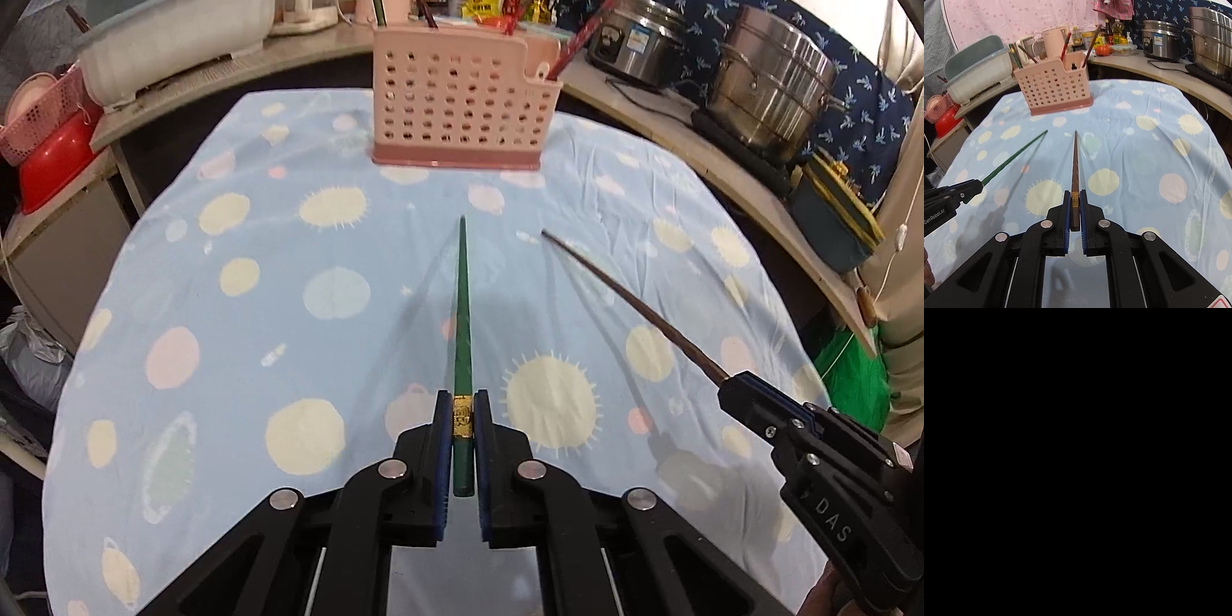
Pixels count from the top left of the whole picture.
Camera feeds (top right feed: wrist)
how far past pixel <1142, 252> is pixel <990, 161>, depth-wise 249 mm
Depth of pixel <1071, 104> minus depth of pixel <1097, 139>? 97 mm
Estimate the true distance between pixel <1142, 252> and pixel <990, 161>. 347 mm
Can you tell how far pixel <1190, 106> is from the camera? 291 mm
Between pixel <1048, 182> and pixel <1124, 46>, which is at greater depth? pixel <1124, 46>
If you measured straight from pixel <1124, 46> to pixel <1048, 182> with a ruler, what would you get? 908 mm
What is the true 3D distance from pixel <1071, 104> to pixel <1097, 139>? 153 mm
